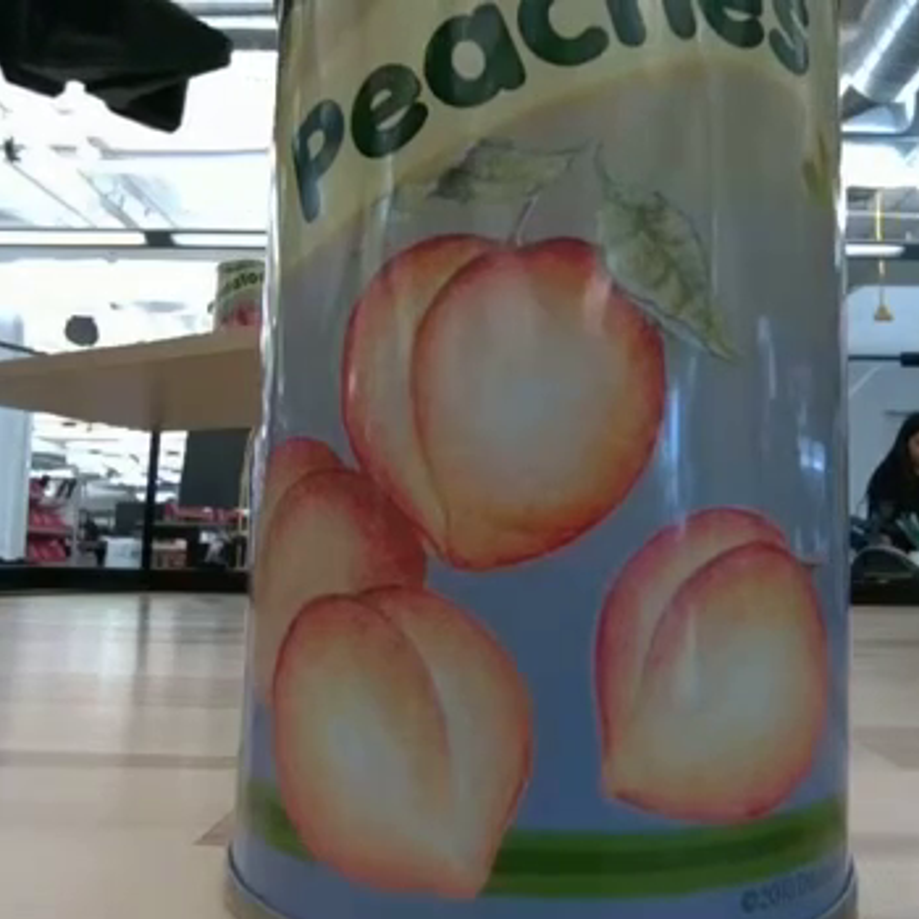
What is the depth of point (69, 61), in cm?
34.9
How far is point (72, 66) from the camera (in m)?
0.351
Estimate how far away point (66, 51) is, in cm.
34.9
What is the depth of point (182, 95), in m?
0.457
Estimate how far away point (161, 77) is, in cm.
37.1
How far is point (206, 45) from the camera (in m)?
0.354
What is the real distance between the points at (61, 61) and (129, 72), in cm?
2.6
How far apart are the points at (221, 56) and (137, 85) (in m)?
0.050
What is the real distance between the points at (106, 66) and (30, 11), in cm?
3.1
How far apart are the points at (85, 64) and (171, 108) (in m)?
0.110
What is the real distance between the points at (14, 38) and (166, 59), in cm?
5.5
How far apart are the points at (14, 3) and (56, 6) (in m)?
0.018
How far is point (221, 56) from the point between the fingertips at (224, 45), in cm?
0.5
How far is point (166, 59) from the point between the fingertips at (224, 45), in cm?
2.4
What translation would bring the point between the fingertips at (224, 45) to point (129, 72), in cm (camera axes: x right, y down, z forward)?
-4.1, 0.9, 0.3
